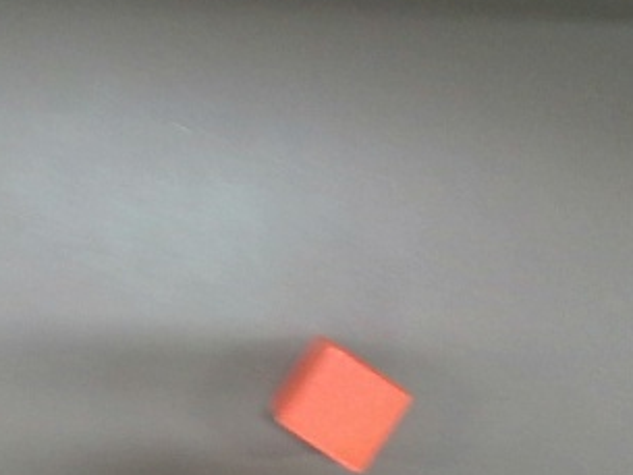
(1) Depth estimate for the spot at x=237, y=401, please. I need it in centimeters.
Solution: ~45.4 cm
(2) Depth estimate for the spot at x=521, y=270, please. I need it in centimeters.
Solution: ~48.4 cm
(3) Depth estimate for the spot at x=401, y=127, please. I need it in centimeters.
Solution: ~47.5 cm
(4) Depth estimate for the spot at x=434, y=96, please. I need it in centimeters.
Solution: ~47.9 cm
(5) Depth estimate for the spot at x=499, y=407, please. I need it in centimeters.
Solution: ~47.9 cm
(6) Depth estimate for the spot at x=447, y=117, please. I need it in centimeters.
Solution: ~48.0 cm
